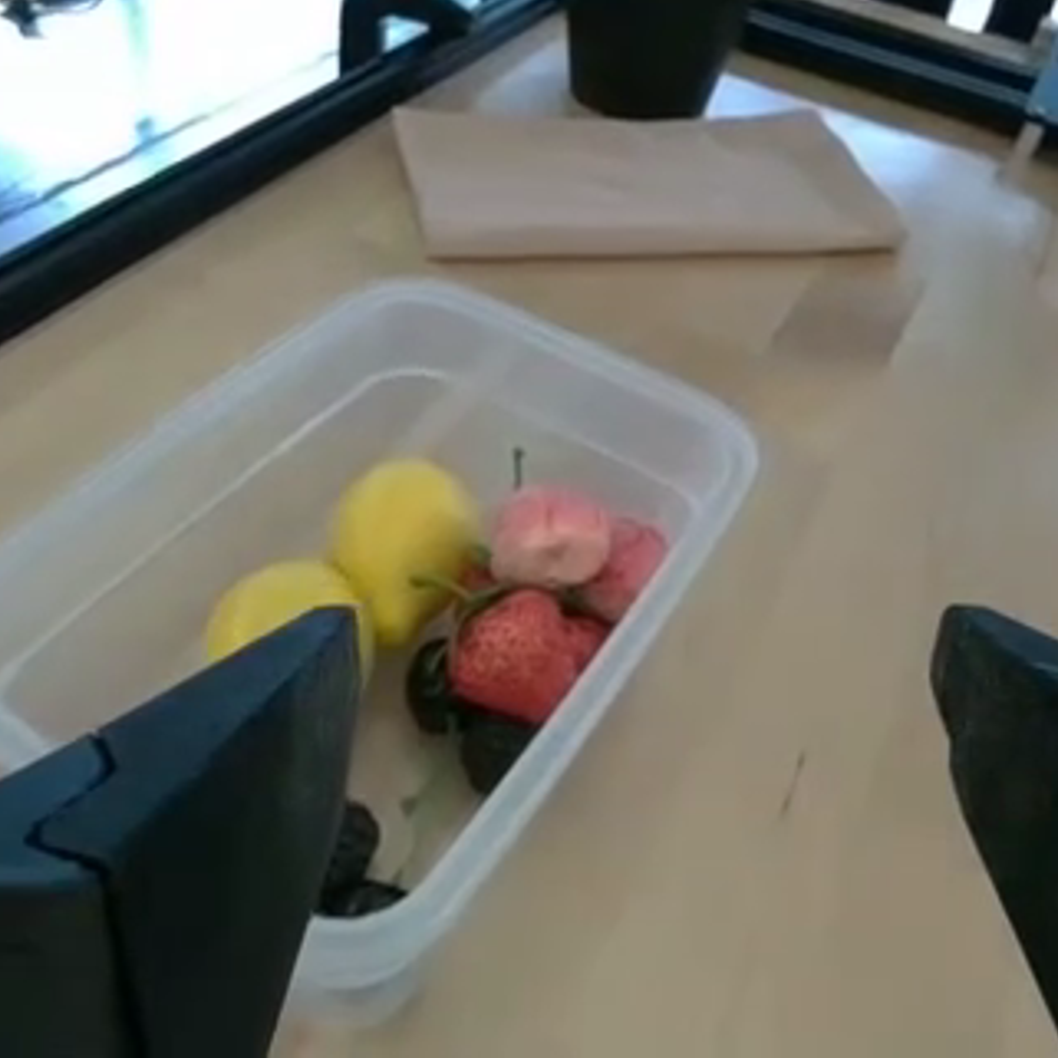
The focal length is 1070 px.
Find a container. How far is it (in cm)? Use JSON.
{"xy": [433, 377], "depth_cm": 30.8}
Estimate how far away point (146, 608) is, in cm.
25.0
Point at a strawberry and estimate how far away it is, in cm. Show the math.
Position in the image: (519, 657)
Opposite edges: (489, 709), (547, 594)
Span in pixels = sqrt((547 - 489)^2 + (709 - 594)^2) = 129 px
True span: about 3.2 cm
Distance = focal length * true span / span in pixels = 1070 * 3.2 / 129 = 26.5 cm
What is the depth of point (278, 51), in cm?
244.2
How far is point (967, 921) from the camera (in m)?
0.273
